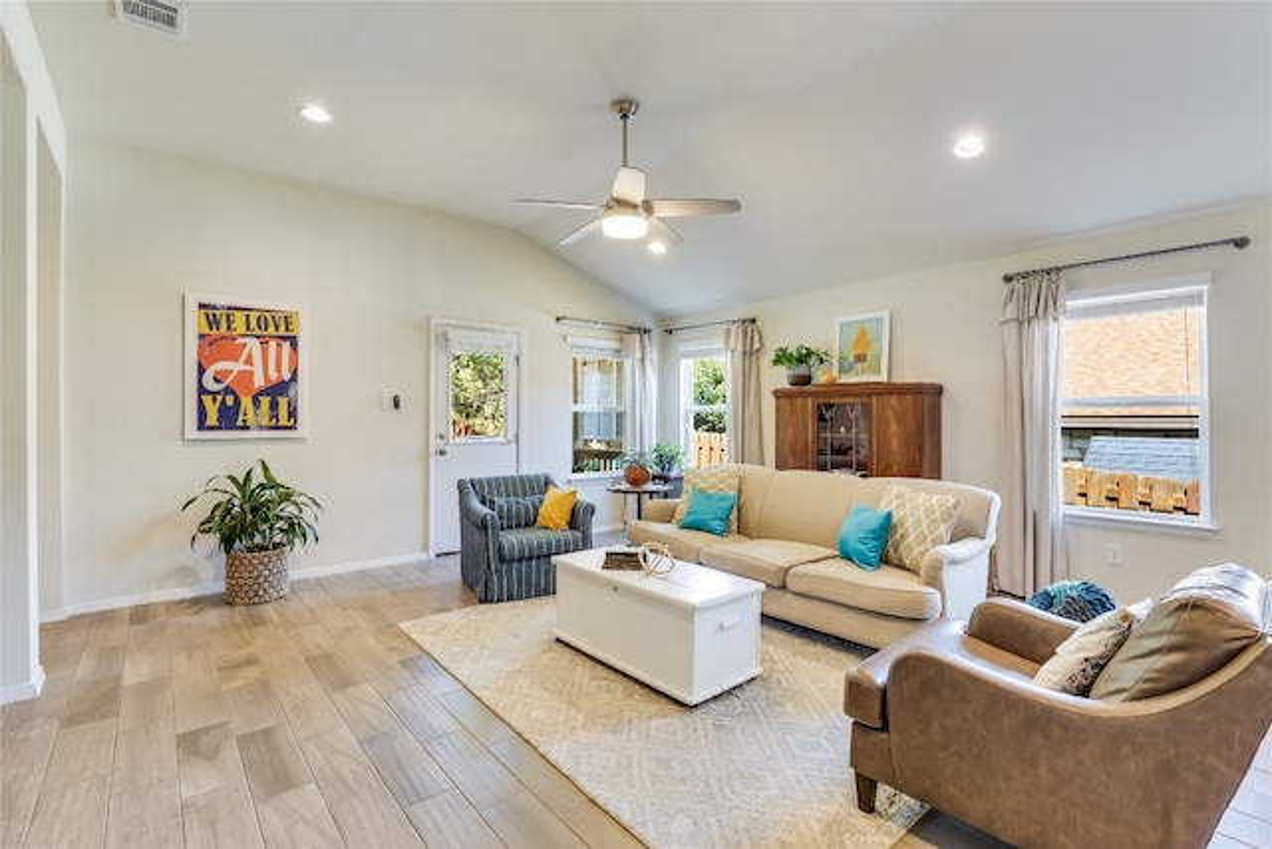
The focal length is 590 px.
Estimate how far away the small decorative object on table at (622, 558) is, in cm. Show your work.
Edge pixels: (602, 563), (642, 563)
Physical size ≈ 21.1 cm
Apparent size = 642 - 602 = 40 px
Distance = focal length × physical size / apparent size = 590 × 21.1 / 40 = 311.2 cm
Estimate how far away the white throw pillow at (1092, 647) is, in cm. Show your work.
Edge pixels: (1146, 598), (1073, 695)
Physical size ≈ 34.6 cm
Apparent size = √((1146 - 1073)² + (695 - 598)²) = 121 px
Distance = focal length × physical size / apparent size = 590 × 34.6 / 121 = 168.7 cm
